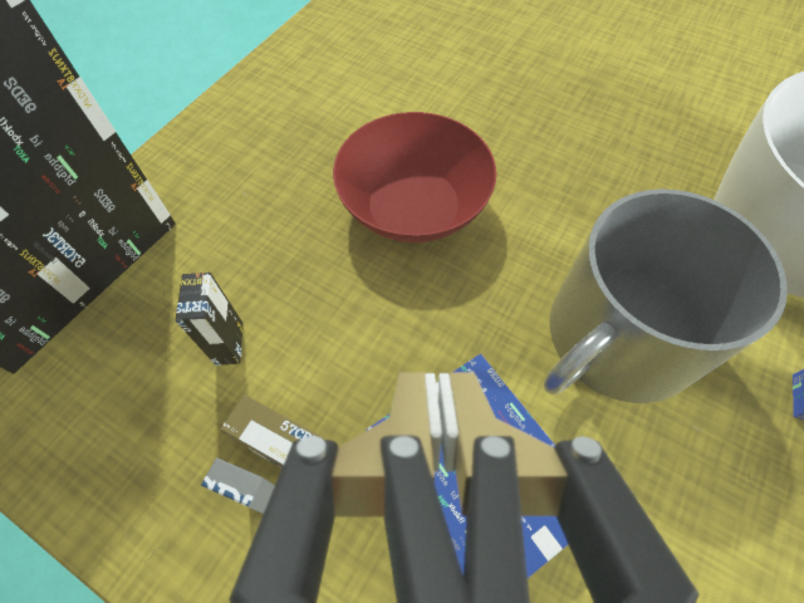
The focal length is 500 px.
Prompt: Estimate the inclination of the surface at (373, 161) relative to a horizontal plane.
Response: ~52°

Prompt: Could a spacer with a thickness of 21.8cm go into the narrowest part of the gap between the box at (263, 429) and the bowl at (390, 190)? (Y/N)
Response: N

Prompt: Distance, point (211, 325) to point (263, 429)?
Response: ~6.1cm

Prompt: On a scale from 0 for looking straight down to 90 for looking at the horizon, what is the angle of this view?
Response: ~29°

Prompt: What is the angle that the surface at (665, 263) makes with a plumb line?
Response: ~0°

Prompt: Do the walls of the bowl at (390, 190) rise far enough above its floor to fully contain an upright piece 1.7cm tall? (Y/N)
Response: Y

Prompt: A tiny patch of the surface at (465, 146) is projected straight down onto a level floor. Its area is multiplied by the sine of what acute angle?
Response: ~26°

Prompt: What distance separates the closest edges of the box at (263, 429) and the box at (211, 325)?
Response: ~3.0cm

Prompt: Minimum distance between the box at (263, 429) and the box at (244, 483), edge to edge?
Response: ~1.0cm

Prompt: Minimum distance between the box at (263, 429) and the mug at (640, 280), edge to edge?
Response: ~11.9cm

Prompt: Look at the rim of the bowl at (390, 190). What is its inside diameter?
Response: ~10.7cm

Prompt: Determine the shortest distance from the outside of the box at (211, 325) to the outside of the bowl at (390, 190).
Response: ~9.2cm

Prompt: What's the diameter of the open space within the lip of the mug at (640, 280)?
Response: ~8.8cm

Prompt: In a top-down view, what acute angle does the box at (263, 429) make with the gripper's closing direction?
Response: ~28°

